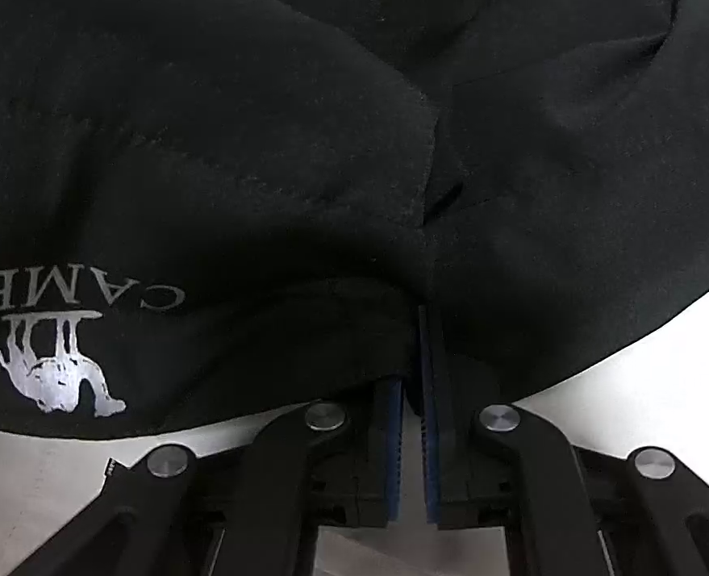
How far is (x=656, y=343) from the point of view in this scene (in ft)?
0.456

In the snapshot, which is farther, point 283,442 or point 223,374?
point 223,374

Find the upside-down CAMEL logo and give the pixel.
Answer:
[59,342]

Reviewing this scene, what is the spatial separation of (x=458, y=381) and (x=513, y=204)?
0.065m

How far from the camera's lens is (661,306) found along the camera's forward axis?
0.452 ft

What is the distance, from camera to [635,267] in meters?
0.135

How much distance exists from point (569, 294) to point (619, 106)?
6.4 centimetres

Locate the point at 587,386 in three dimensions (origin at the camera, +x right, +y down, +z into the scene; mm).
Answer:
(69, 33, 139)

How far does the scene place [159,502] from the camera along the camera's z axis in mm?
66

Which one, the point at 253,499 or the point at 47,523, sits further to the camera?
the point at 47,523

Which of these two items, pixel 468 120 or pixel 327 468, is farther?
pixel 468 120

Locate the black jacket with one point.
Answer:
[256, 92]

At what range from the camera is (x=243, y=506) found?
6.6 centimetres

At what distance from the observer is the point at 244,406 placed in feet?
0.385

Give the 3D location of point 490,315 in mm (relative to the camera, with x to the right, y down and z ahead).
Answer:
(38, 9, 139)

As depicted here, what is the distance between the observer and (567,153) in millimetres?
135

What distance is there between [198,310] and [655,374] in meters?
0.136

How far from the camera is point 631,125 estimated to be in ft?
0.439

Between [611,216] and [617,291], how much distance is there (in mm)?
23
